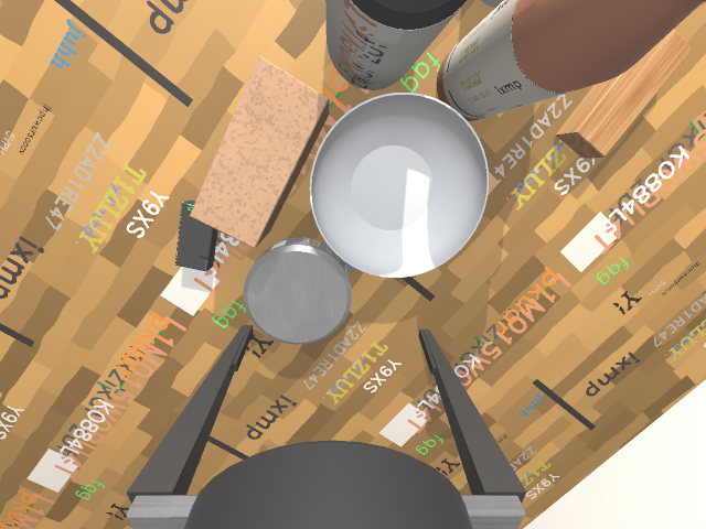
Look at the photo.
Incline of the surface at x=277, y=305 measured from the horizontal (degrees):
0
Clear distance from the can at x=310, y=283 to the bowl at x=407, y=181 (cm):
0.4
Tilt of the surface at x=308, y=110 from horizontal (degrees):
0
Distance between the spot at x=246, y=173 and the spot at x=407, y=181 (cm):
12.8
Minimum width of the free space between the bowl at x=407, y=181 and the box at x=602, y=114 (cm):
7.5
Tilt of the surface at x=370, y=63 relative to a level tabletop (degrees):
90
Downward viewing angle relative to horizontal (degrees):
72
